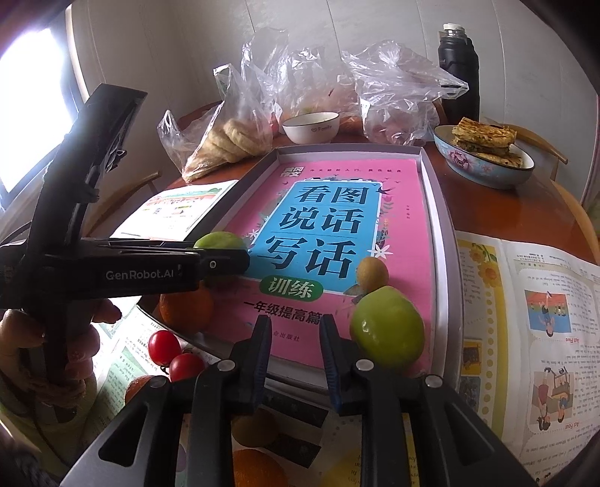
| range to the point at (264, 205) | 11 in |
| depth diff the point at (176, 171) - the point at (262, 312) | 35 in |
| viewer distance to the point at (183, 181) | 18 in |
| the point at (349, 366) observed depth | 3 in |
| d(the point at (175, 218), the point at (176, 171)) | 37 in |
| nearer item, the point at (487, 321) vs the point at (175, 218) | The point at (487, 321) |
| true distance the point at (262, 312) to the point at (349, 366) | 4 in |
